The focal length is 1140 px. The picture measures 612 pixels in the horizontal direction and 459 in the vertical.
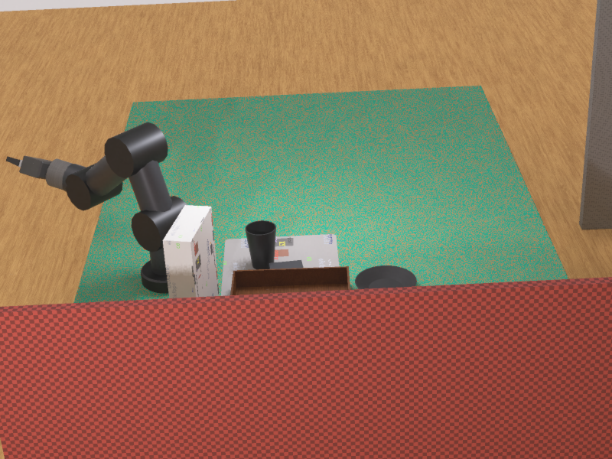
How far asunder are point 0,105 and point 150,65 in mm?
828

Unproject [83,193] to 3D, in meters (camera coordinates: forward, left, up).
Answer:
(2.841, 0.558, 0.089)

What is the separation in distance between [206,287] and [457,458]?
0.752 m

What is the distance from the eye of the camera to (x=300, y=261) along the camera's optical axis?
2713 millimetres

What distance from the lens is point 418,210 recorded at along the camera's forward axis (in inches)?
117.28

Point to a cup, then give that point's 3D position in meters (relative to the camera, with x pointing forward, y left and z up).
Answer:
[261,242], at (2.690, 0.106, -0.032)

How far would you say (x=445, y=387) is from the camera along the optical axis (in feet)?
6.486

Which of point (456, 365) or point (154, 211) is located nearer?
point (456, 365)

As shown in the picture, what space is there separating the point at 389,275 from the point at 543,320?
30.93 inches

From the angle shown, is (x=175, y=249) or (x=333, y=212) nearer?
(x=175, y=249)

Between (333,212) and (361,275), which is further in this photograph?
(333,212)

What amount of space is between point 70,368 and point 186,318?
22.4 centimetres

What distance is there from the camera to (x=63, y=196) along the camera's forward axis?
4.549 m

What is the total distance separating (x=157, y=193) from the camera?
2.590 m

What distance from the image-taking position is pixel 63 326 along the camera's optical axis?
189.8 centimetres

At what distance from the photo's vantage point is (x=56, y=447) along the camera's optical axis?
6.618 feet

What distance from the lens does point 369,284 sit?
2647 mm

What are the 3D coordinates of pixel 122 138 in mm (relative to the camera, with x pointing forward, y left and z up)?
(2539, 411, 204)
